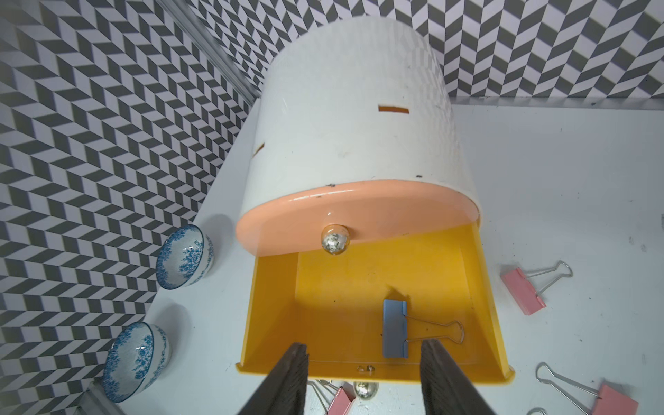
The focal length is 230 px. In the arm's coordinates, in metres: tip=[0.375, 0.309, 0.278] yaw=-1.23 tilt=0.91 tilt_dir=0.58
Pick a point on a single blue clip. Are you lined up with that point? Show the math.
Single blue clip: at (395, 328)
Going straight down, the gripper lands at: (398, 334)
Gap right in the picture ~ -0.003 m
Gap up in the picture ~ 0.005 m
Picture right, in the arm's axes = (cos(yaw), sin(yaw)) = (cos(-1.23), sin(-1.23)) = (0.334, -0.942)
Picture up, in the arm's axes = (-sin(yaw), cos(yaw)) = (0.942, 0.334)
Move = gap right * picture right + gap up * picture up = -0.003 * (0.334, -0.942) + 0.005 * (0.942, 0.334) = (0.004, 0.004) m
Goal = tip + move = (0.375, 0.309) + (0.004, 0.004) = (0.379, 0.313) m
Distance to move = sqrt(0.004**2 + 0.004**2) = 0.006 m
Lined up (within 0.02 m)? 0.006 < 0.02, so yes
